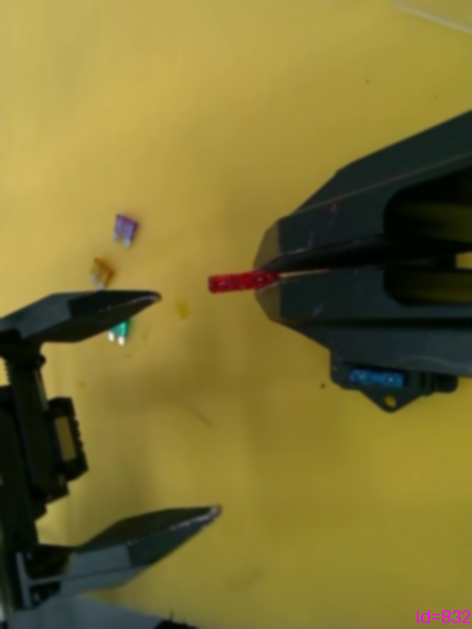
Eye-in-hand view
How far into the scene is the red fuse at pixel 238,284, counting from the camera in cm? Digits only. 10.1
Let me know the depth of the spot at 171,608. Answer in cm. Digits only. 23.3
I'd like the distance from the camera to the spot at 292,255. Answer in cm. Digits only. 7.6
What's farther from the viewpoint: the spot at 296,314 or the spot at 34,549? spot at 34,549
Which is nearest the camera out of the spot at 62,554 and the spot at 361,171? spot at 361,171
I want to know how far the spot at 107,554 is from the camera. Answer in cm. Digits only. 12.9
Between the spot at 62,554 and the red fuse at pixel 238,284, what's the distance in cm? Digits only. 12.0
